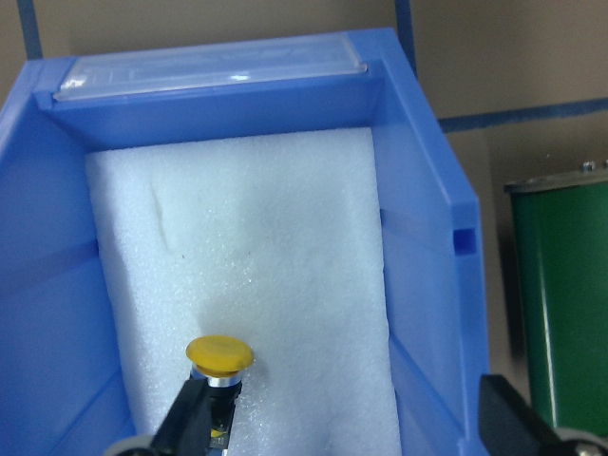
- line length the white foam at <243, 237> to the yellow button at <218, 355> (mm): 70
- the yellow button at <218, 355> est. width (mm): 36
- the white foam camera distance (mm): 268
